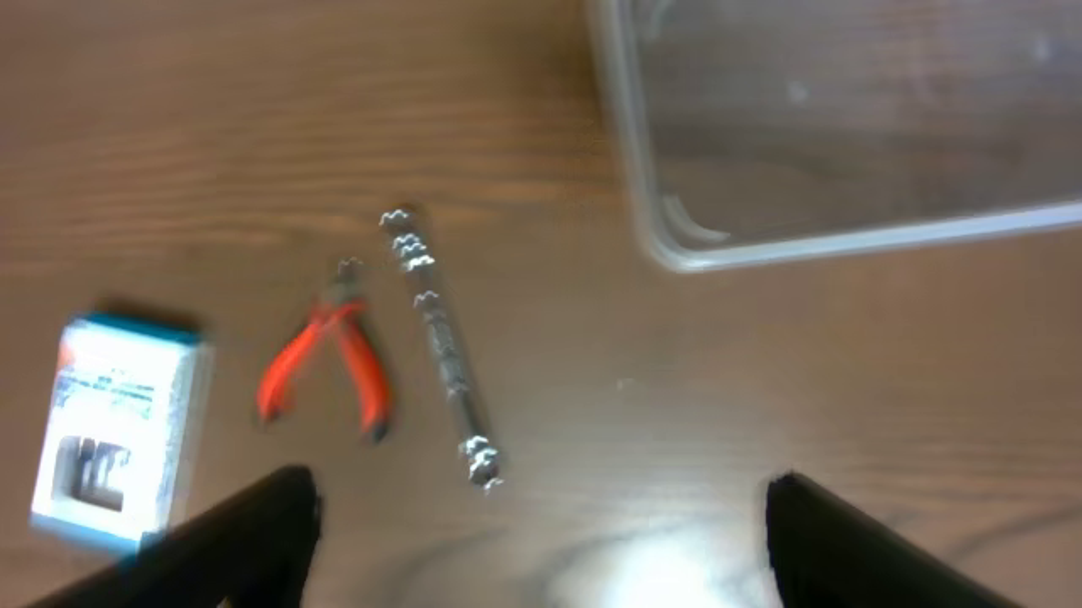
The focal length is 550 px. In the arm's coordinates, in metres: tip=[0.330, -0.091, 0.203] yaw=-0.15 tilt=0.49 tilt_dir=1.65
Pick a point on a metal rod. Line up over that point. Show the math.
Metal rod: pixel (399, 222)
Where the gripper would land: (589, 371)
Offset right in the picture ≈ -0.112 m
Offset up in the picture ≈ 0.086 m
Picture right, in the arm's axes = (cos(yaw), sin(yaw)) = (cos(-0.15), sin(-0.15)) = (0.989, -0.149)
Picture up, in the arm's axes = (-sin(yaw), cos(yaw)) = (0.149, 0.989)
Move = offset right × picture right + offset up × picture up = -0.112 × (0.989, -0.149) + 0.086 × (0.149, 0.989) = (-0.098, 0.102) m
New position = tip + move = (0.330, -0.091) + (-0.098, 0.102) = (0.232, 0.011) m
Distance to move = √((-0.098)² + 0.102²) = 0.141 m
Already lined up (within 0.02 m)? 0.141 ≥ 0.02, so no
